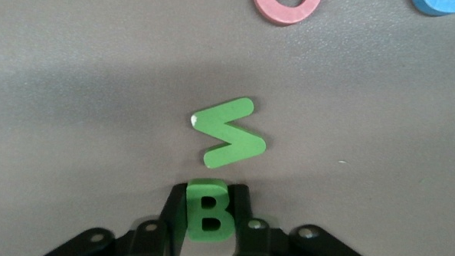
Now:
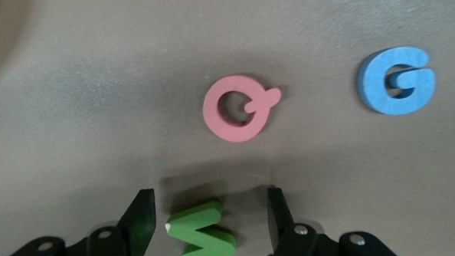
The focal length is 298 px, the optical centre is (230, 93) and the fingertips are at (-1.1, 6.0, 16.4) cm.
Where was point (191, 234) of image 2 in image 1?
[219, 127]
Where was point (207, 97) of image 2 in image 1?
out of view
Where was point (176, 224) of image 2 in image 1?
[203, 117]
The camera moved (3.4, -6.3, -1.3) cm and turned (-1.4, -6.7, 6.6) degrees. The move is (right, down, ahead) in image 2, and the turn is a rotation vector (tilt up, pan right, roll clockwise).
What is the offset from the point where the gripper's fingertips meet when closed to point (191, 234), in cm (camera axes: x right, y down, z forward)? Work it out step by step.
Same point in image 1: (219, 127)
Lens distortion: small
Without the rotation = (219, 127) rotated by (1.4, 6.7, -6.6) degrees = (257, 119)
Parallax in y = 119 - 234 = -115 px
Pixels from centre = 119 - 93 = 26 px
Depth = (focal length * move down - pixels from centre * move ahead) / parallax = (298 * (-6.3) - 26 * (-1.3)) / (-115) = (-1877.4 - (-33.8)) / (-115) = -1843.6 / (-115) = 16.0 cm
Right of the camera = (x - centre x) * depth / focal length = (191 - 230) * 16.0 / 298 = -2.1 cm
Down from the camera = (y - centre y) * depth / focal length = (234 - 93) * 16.0 / 298 = 7.6 cm
Offset = (right, down, depth) - fingertips = (-2.1, 7.6, 16.0) - (-1.1, 6.0, 16.4) = (-1.0, 1.6, -0.4) cm
Between the fingers? maybe
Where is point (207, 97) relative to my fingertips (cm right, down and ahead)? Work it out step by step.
Same point in image 1: out of view, so can't triangulate
Depth: about 14.4 cm
Right of the camera = (x - centre x) * depth / focal length = (207 - 230) * 14.4 / 298 = -1.1 cm
Down from the camera = (y - centre y) * depth / focal length = (97 - 93) * 14.4 / 298 = 0.2 cm
Offset = (right, down, depth) - fingertips = (-1.1, 0.2, 14.4) - (-1.1, 6.0, 16.4) = (0.0, -5.8, -2.0) cm
Between the fingers? no
